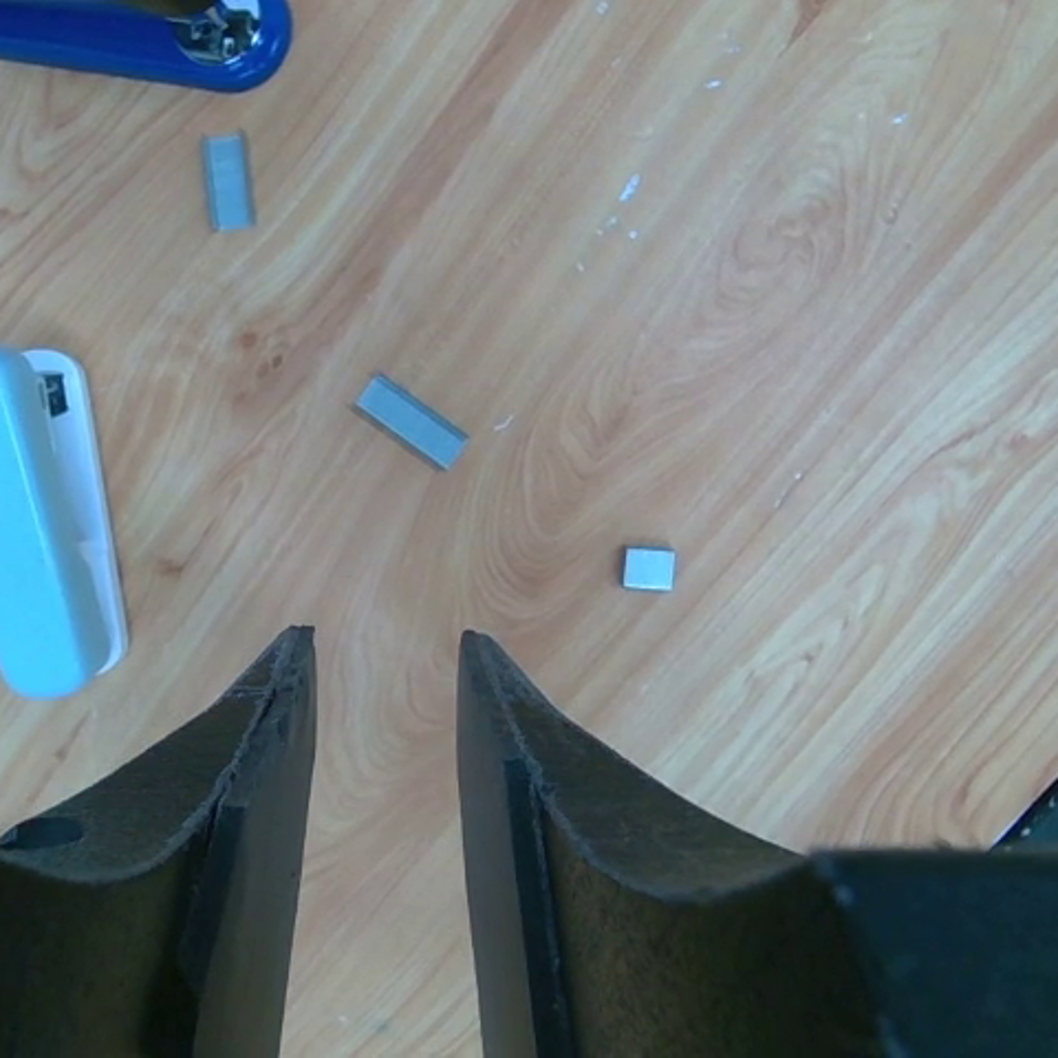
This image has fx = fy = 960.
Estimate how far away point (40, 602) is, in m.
0.28
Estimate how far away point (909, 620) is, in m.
0.29
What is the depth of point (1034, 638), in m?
0.28
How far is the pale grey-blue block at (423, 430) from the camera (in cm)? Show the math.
Real size ≈ 3.6 cm
Edges: (364, 388), (457, 455)
Apparent size = √((457 − 364)² + (455 − 388)²) = 115 px
Depth = focal length × real size ÷ apparent size = 960 × 3.6 ÷ 115 = 30.1 cm
